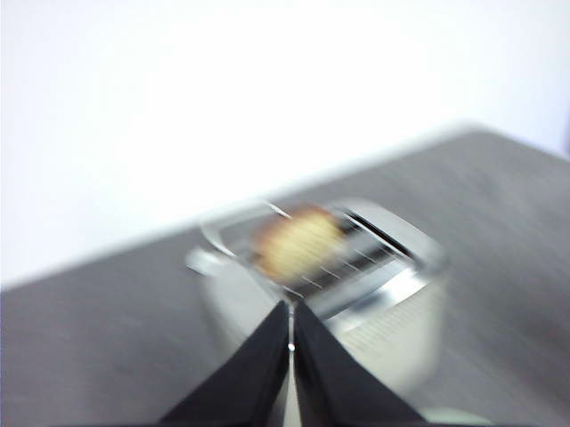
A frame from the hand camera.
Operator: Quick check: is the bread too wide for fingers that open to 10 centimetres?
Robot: No
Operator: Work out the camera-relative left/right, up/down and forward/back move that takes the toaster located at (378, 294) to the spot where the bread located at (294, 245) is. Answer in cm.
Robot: left 8.2; up 4.4; forward 4.5
